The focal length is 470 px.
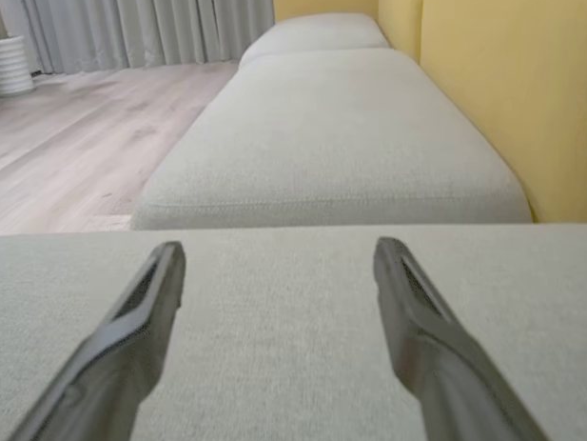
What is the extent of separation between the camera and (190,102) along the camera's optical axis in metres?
2.52

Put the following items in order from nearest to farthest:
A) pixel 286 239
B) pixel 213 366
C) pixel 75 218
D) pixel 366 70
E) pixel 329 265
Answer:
pixel 213 366, pixel 329 265, pixel 286 239, pixel 366 70, pixel 75 218

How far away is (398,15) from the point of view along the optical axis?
183.2cm

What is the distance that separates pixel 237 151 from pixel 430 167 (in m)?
0.28

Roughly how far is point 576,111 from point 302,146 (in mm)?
352

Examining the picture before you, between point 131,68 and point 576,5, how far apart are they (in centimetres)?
363.4

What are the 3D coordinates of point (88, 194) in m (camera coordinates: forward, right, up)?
(1.521, -0.681, 0.085)

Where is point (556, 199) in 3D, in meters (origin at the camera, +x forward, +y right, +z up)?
(0.606, 0.333, 0.027)

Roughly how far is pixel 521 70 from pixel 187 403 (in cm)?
66.9

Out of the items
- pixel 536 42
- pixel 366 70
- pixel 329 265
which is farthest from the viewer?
pixel 366 70

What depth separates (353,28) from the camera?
6.772ft

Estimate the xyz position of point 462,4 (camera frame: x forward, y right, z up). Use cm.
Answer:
(102.5, 36.8, 47.0)

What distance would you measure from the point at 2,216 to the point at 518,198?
144.1 cm

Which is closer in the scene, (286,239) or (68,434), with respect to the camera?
(68,434)

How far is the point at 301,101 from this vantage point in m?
0.93

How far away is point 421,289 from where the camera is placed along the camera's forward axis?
9.5 cm

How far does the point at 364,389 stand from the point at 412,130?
55.3 centimetres

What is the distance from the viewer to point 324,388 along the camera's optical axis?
0.912ft

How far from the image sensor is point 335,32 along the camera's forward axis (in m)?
1.96

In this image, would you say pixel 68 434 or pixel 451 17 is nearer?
pixel 68 434

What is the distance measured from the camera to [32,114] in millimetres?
2553

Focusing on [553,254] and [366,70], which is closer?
[553,254]

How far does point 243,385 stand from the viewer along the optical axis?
0.28 meters
